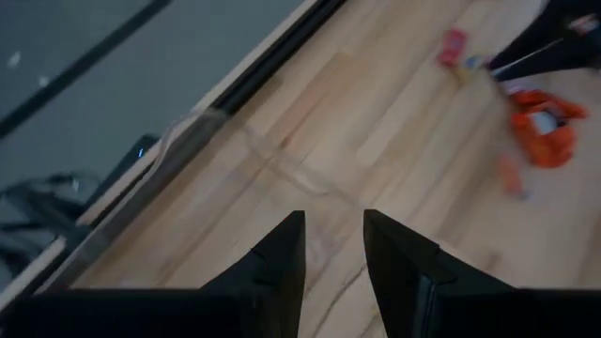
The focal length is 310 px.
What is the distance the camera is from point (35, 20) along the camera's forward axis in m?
1.370

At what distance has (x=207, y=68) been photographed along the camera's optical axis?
52.84 inches

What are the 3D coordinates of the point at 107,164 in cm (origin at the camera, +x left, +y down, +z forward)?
(76.3, -2.7, 118.0)

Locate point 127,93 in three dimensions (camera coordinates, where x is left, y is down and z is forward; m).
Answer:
(0.745, -0.333, 1.282)

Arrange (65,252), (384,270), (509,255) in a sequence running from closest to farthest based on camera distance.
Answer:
1. (384,270)
2. (65,252)
3. (509,255)

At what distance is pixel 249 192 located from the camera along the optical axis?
1.027 ft

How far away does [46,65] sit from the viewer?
130.2cm

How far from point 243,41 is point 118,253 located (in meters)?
1.303

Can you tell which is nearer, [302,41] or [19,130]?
[302,41]

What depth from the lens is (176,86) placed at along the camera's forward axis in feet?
4.281

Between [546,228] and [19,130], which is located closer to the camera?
[546,228]

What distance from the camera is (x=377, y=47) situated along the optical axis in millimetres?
381

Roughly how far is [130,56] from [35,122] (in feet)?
1.520

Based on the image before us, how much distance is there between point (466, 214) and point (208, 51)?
1346 mm

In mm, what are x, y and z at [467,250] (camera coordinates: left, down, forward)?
(-168, 80, 308)

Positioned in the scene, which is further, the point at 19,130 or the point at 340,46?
the point at 19,130

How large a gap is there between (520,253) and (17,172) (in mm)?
1567

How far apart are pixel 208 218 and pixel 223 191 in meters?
0.031

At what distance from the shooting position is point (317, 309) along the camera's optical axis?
283 millimetres

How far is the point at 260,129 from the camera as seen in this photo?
1.103ft

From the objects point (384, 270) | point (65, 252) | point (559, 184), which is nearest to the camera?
point (384, 270)

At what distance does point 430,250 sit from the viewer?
0.073 meters

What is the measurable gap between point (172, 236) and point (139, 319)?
0.931 ft
